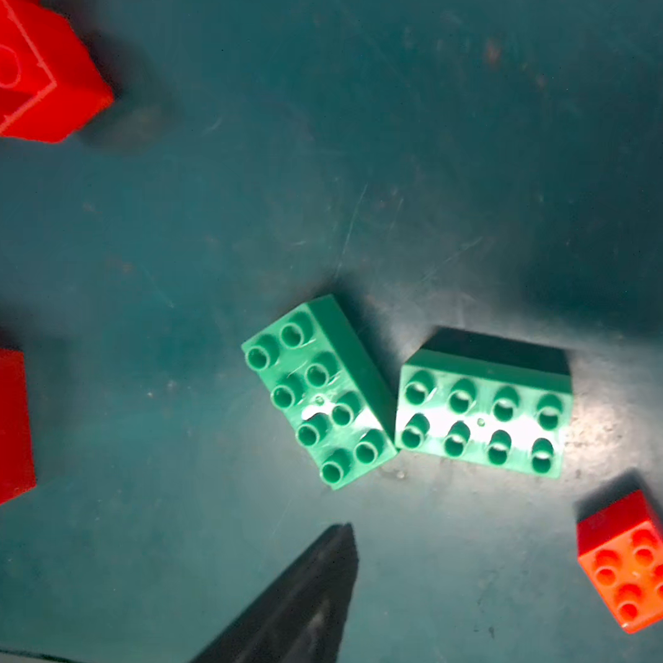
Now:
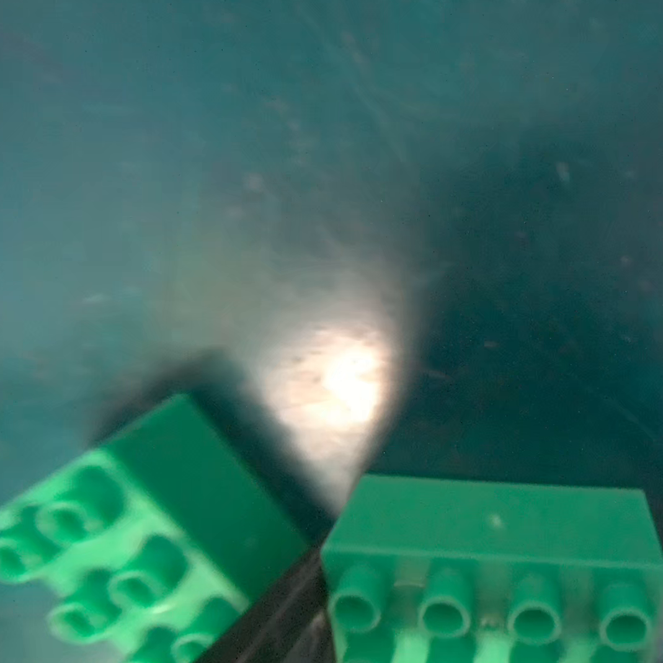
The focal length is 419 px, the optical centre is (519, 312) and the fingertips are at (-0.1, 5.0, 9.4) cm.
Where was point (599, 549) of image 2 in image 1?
[543, 387]
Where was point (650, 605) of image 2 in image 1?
[561, 408]
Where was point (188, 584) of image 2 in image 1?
[337, 380]
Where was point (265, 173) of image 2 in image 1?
[400, 187]
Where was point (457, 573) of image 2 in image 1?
[469, 382]
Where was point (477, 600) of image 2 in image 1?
[477, 395]
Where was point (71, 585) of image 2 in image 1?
[280, 376]
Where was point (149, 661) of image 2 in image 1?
[310, 423]
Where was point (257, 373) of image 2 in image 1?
[374, 289]
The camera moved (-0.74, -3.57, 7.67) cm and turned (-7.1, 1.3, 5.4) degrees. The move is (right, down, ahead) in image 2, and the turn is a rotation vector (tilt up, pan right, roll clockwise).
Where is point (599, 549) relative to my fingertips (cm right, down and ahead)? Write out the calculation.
In image 1: (543, 387)
Lens distortion: small
With the camera's turn undone = (543, 387) rotated by (7.1, -1.3, -5.4) degrees = (538, 332)
Disparity in y = 332 - 549 = -217 px
Pixels from centre = 332 - 312 = 20 px
Depth = (focal length · move down - pixels from centre · move ahead) / disparity = (419 · (-3.57) - 20 · 7.67) / (-217) = (-1495.83 - 153.4) / (-217) = -1649.23 / (-217) = 7.6 cm
Right of the camera ≈ 1.5 cm
Down from the camera ≈ 4.1 cm
From the fingertips = (right, down, depth) - fingertips = (1.5, 4.1, 7.6) - (-0.1, 5.0, 9.4) = (1.6, -0.9, -1.8) cm
Is that point where the fingertips would close? maybe
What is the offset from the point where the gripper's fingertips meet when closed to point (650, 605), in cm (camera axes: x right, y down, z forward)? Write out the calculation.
In image 1: (561, 408)
Lens distortion: small
With the camera's turn undone = (561, 408) rotated by (7.1, -1.3, -5.4) degrees = (557, 351)
Disparity in y = 351 - 605 = -254 px
Pixels from centre = 351 - 312 = 39 px
Depth = (focal length · move down - pixels from centre · move ahead) / disparity = (419 · (-3.57) - 39 · 7.67) / (-254) = (-1495.83 - 299.13) / (-254) = -1794.96 / (-254) = 7.1 cm
Right of the camera ≈ 2.2 cm
Down from the camera ≈ 4.7 cm
From the fingertips = (right, down, depth) - fingertips = (2.2, 4.7, 7.1) - (-0.1, 5.0, 9.4) = (2.3, -0.3, -2.3) cm
Is that point where the fingertips would close? maybe
